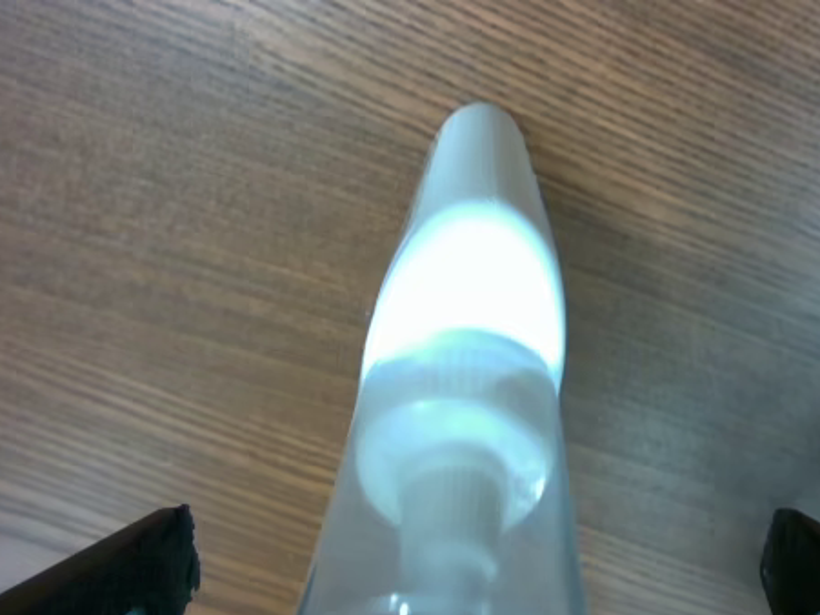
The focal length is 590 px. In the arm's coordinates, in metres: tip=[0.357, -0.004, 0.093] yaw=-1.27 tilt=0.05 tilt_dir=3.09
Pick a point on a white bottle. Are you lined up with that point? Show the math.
White bottle: at (451, 379)
Where the gripper would land: (490, 273)
Error right in the picture ≈ -0.004 m
Error up in the picture ≈ 0.034 m (measured in the arm's xy plane; from this camera angle, the point appears below the landing spot)
Picture right, in the arm's axes = (cos(yaw), sin(yaw)) = (cos(-1.27), sin(-1.27)) = (0.296, -0.955)
Picture up, in the arm's axes = (-sin(yaw), cos(yaw)) = (0.955, 0.296)
Move = error right · picture right + error up · picture up = -0.004 · (0.296, -0.955) + 0.034 · (0.955, 0.296) = (0.031, 0.014) m
Target = tip + move = (0.357, -0.004) + (0.031, 0.014) = (0.388, 0.010) m
Distance to move = √(0.031² + 0.014²) = 0.034 m
Lined up (within 0.02 m)? 0.034 ≥ 0.02, so no
